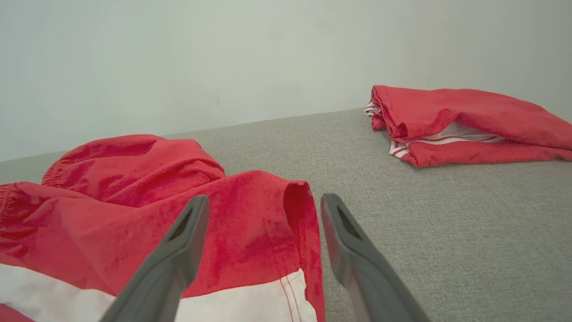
point [149, 35] range from camera (cm) = 60.4
point [362, 100] range from camera (cm) = 66.9
point [342, 208] range from camera (cm) = 10.0
point [168, 192] range from camera (cm) = 24.4
point [454, 64] range from camera (cm) = 64.2
point [58, 222] range from camera (cm) = 23.2
distance from camera to point [334, 128] (cm) = 41.0
straight-line distance point [149, 35] to point [168, 192] (cm) = 49.7
